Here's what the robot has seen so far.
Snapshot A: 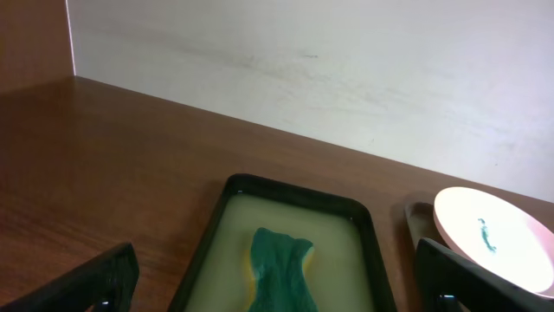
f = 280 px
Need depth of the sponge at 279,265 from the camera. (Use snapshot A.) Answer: 27.3 centimeters.
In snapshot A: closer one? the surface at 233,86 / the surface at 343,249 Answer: The surface at 343,249.
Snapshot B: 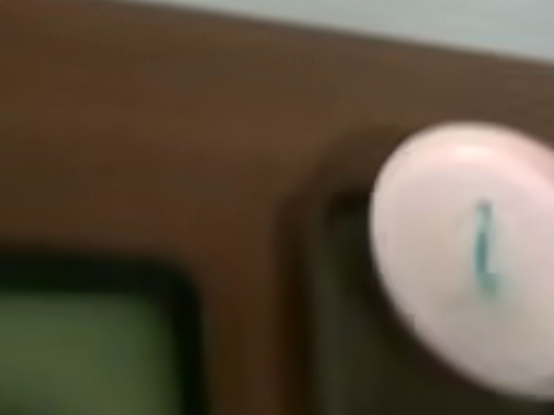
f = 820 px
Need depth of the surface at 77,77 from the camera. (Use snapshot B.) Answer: 56.5 centimeters.
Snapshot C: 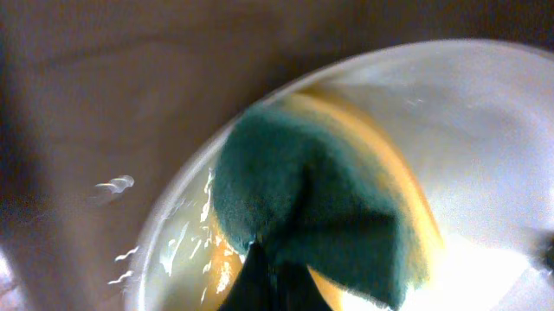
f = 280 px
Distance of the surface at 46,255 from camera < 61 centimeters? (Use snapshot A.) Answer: Yes.
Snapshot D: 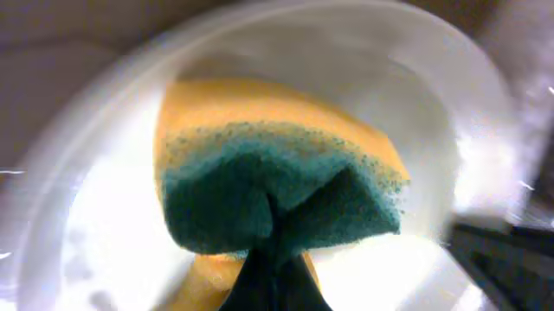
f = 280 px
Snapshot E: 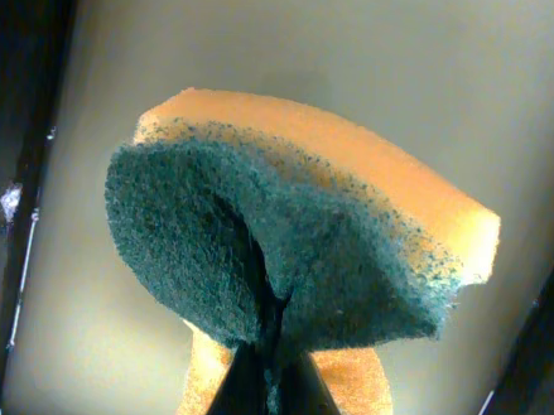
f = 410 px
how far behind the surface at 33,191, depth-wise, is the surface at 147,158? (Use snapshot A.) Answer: 10.9 centimeters.
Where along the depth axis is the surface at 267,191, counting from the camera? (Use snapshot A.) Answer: 38.9 centimeters.
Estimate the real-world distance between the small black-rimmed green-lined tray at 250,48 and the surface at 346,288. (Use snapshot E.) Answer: 8.9 centimeters.
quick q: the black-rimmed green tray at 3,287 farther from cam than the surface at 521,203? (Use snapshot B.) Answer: No.
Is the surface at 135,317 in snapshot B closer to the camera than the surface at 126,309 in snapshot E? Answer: No.
